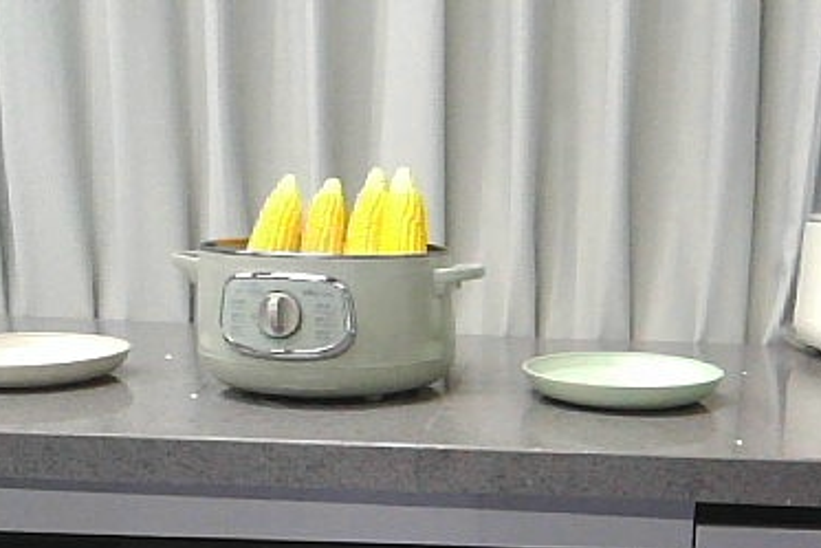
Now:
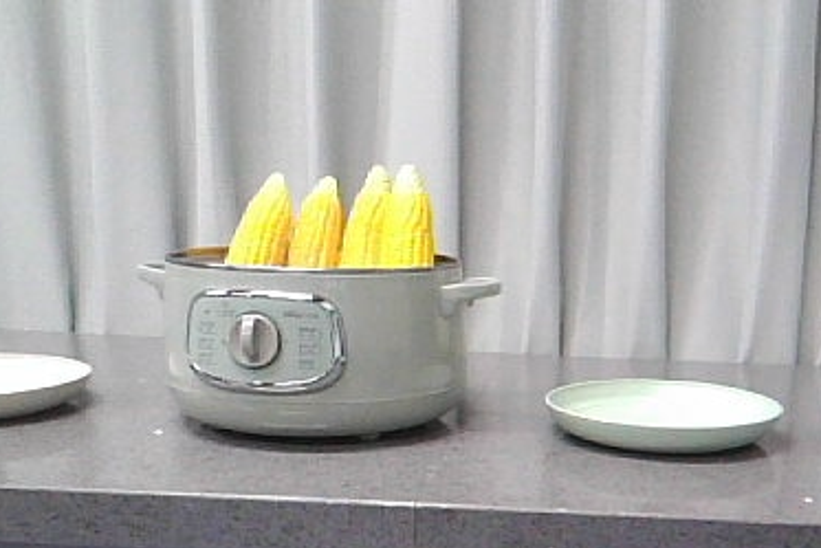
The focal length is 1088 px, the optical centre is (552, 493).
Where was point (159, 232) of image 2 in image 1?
[175, 228]
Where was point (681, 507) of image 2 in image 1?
[635, 447]
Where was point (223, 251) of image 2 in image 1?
[243, 241]
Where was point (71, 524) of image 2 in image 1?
[132, 465]
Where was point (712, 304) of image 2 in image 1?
[670, 291]
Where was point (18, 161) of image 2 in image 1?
[47, 165]
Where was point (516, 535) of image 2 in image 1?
[500, 471]
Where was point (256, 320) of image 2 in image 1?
[280, 297]
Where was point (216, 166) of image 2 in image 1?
[227, 168]
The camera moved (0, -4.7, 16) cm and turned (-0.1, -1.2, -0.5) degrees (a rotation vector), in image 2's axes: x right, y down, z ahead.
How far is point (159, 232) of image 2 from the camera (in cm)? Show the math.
Same point in image 1: (175, 228)
Lens distortion: small
With the camera's turn undone = (175, 228) rotated by (0.1, 1.2, 0.5) degrees = (202, 225)
Shift in x = 202 - 159 = 43 px
Pixels from centre = 202 - 552 = -350 px
Depth = (focal length × move right - pixels from centre × move ahead) / shift = (1088 × 0 - (-350) × 16) / 43 = (0 - (-5600)) / 43 = 5600 / 43 = 130.2 cm
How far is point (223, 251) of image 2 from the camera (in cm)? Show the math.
Same point in image 1: (243, 241)
Lens distortion: small
With the camera's turn undone = (243, 241) rotated by (0.1, 1.2, 0.5) degrees = (270, 238)
Shift in x = 270 - 223 = 47 px
Pixels from centre = 270 - 552 = -282 px
Depth = (focal length × move right - pixels from centre × move ahead) / shift = (1088 × 0 - (-282) × 16) / 47 = (0 - (-4512)) / 47 = 4512 / 47 = 96.0 cm
